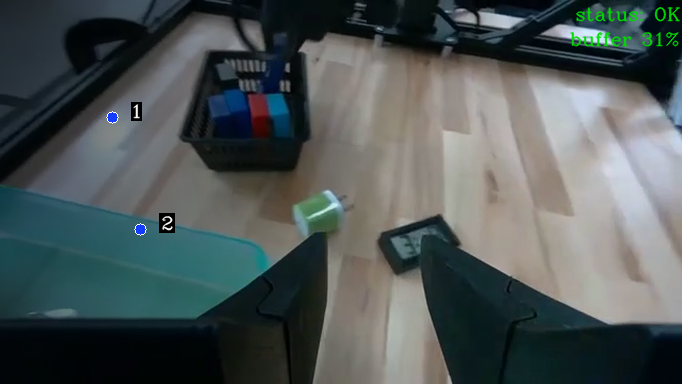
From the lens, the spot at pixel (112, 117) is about 38.3 cm away.
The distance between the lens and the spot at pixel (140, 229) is 24.0 cm.
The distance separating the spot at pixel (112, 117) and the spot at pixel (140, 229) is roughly 21.6 cm.
